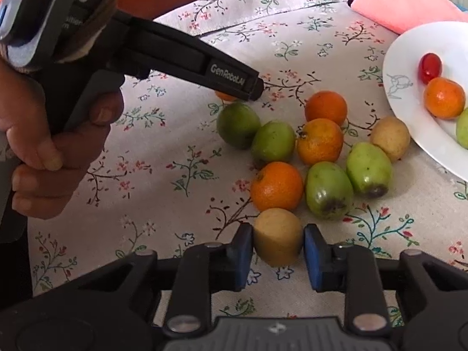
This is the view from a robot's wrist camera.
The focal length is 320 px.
Query: Nudge the green fruit near (328, 190) a little rightward in the picture: are the red cherry tomato near (430, 67) and the green fruit near (328, 190) then closer together or further apart?
Result: closer together
Query: As the camera sees it, on which side, left or right, is the green fruit near (328, 190) free to be touched without a sideways swipe also catching the red cherry tomato near (430, 67)?
Result: left
Query: Measuring in pixels up from the bottom edge of the photo, is the green fruit near (328, 190) at a lesser height than the red cherry tomato near (430, 67)?
Result: yes
